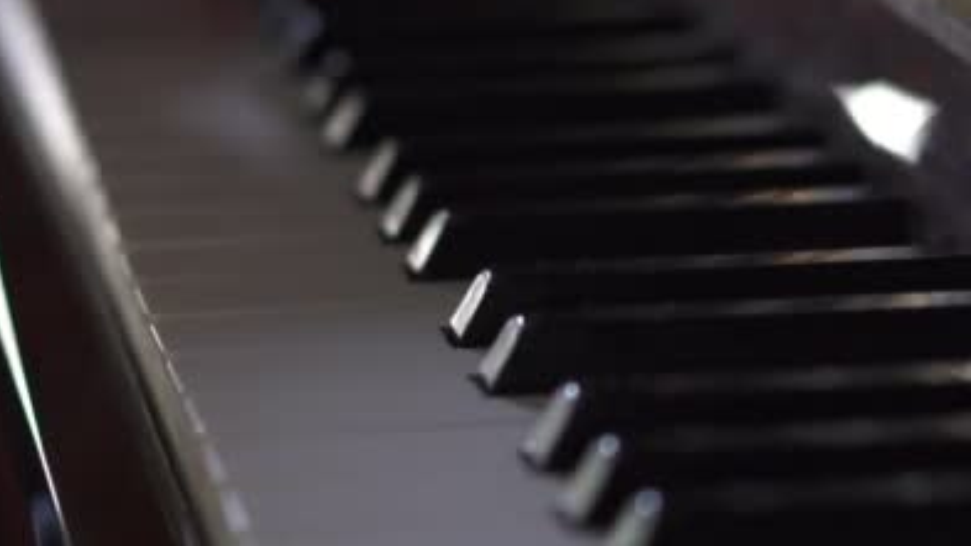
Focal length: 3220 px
> How far off is the black piano key at pixel (x=693, y=285) from whoever took this picture? Answer in centimetres. Return JSON.
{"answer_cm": 50.0}
